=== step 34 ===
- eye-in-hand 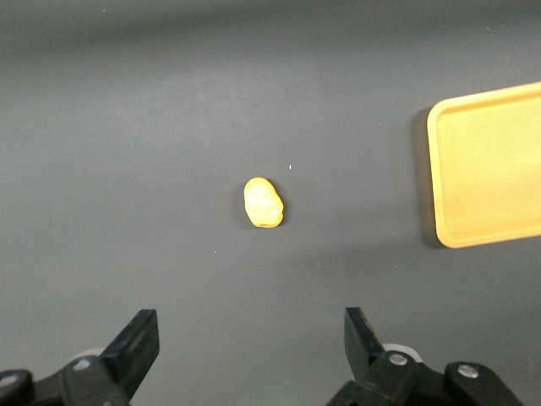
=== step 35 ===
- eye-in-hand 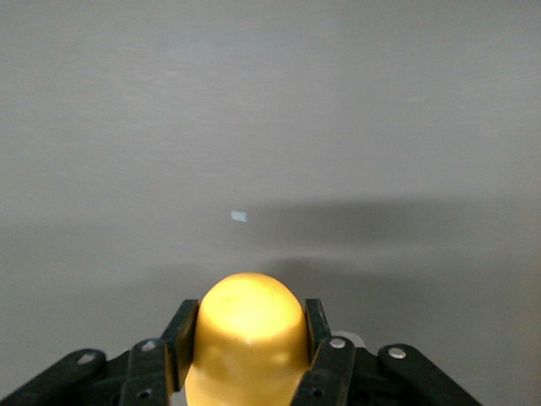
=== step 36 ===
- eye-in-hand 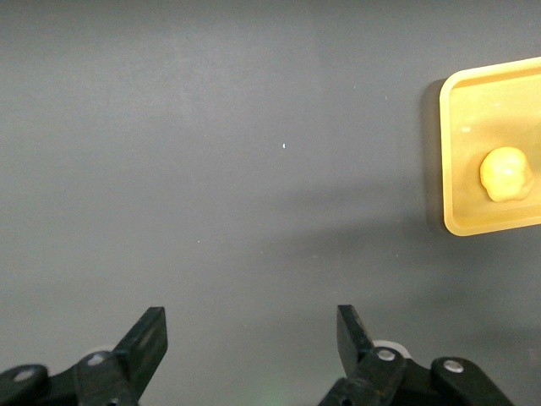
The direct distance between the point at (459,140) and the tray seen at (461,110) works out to 48 mm.
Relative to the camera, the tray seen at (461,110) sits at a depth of 521 mm.
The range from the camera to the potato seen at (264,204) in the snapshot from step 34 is 582 mm.
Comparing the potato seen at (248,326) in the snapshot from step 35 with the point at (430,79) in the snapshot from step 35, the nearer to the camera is the potato seen at (248,326) in the snapshot from step 35.
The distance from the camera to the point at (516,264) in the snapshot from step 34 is 630 mm.
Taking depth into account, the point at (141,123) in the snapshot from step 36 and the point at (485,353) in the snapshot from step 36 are 772 mm apart.
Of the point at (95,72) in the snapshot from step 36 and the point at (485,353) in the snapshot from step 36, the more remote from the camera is the point at (485,353) in the snapshot from step 36.
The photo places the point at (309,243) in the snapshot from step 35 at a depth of 229 mm.
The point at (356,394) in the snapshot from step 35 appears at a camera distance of 105 mm.
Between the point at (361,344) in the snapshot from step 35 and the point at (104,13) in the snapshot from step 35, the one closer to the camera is the point at (104,13) in the snapshot from step 35.
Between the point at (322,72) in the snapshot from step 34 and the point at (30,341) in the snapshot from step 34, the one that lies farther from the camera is the point at (30,341) in the snapshot from step 34.
